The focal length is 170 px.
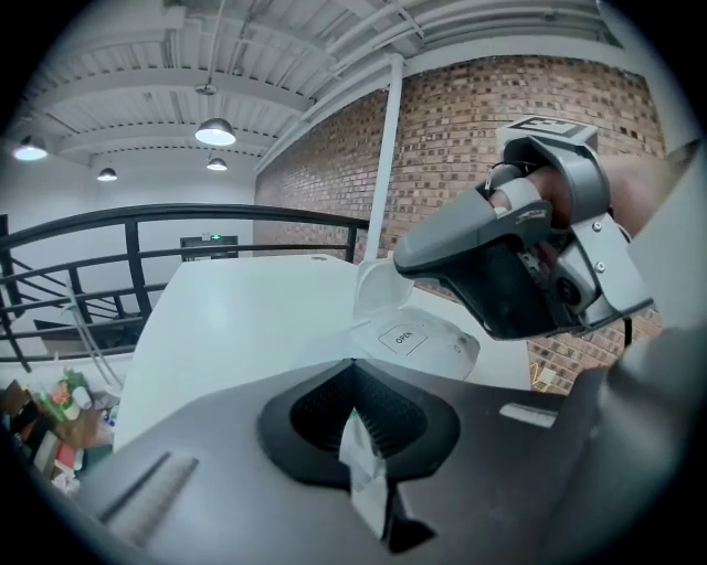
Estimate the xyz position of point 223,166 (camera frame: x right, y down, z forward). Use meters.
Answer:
(-3.130, -2.751, 2.981)

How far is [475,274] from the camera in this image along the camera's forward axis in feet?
0.308

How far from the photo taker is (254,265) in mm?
506

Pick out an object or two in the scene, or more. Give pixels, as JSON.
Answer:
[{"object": "black railing", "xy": [134, 253]}, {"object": "pack", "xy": [362, 470]}]

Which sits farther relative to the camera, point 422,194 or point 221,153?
point 221,153

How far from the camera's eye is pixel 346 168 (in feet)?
5.140

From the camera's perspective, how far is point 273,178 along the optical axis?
3.367 metres

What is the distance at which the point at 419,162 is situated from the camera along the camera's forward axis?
100.8 centimetres

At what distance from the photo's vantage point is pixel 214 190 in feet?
12.872

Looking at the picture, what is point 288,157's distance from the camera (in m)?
2.658

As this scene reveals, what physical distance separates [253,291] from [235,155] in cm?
622.3

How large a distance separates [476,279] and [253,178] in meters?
6.562

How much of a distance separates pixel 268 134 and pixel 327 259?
15.016ft

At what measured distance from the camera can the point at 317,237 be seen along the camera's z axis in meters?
2.075

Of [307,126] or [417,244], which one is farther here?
[307,126]

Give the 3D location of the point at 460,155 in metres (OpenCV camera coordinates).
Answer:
(0.673, -0.781, 0.797)

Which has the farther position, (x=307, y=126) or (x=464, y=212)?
(x=307, y=126)

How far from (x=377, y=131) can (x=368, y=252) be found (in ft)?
3.745
